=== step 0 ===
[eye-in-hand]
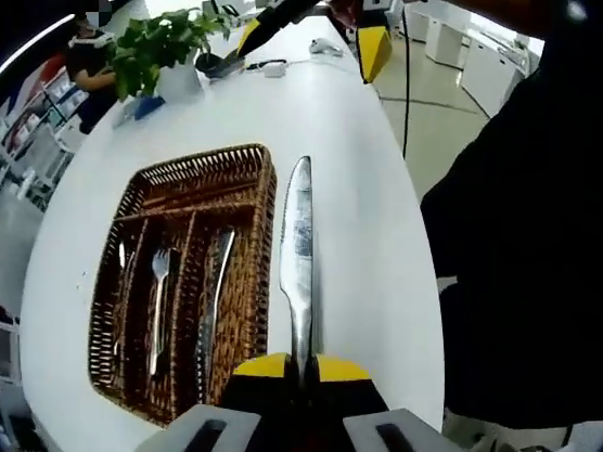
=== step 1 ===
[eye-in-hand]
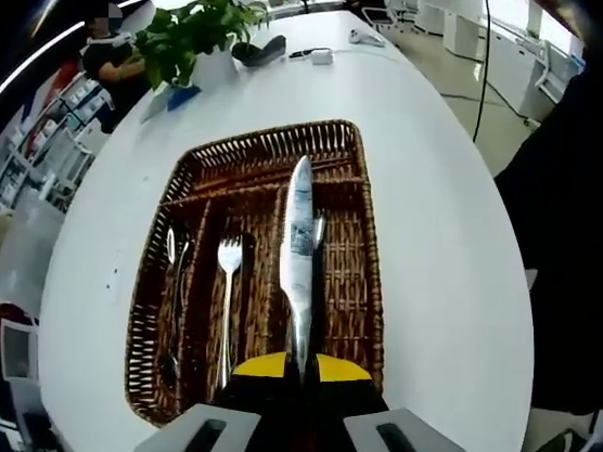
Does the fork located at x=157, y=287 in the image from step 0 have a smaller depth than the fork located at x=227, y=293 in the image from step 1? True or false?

false

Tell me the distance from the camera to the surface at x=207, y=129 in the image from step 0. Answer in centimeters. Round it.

42 centimetres

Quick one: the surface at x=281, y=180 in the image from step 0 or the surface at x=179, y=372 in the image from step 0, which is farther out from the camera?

the surface at x=281, y=180 in the image from step 0

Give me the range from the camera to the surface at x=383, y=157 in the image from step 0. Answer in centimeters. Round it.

32 centimetres

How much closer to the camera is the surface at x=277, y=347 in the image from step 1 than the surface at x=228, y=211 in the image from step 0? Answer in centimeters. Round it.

8 centimetres

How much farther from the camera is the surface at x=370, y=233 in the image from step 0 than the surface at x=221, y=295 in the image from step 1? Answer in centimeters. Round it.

4 centimetres

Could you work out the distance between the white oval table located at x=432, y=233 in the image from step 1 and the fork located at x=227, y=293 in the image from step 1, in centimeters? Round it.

22 centimetres

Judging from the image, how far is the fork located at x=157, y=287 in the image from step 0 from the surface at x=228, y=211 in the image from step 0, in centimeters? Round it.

14 centimetres

